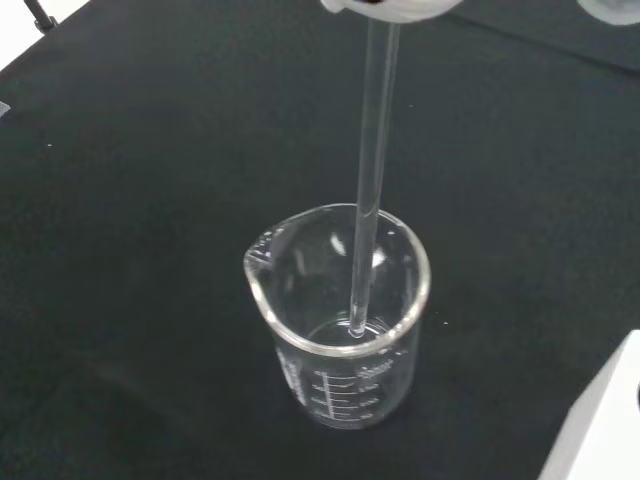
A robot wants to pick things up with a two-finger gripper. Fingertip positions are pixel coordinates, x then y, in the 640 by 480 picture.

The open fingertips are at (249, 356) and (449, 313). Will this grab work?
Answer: Yes

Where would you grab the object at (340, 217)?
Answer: [[232, 319], [446, 298]]

